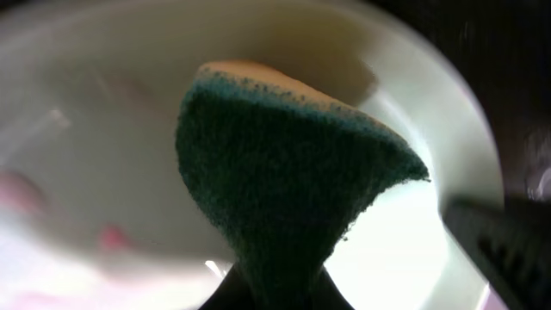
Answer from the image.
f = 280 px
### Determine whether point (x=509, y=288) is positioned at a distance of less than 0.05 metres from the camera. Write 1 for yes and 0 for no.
0

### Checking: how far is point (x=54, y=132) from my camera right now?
Approximately 0.074 metres.

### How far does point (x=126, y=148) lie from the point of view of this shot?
Approximately 0.082 metres.

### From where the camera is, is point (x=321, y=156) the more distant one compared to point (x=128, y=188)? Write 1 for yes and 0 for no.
0

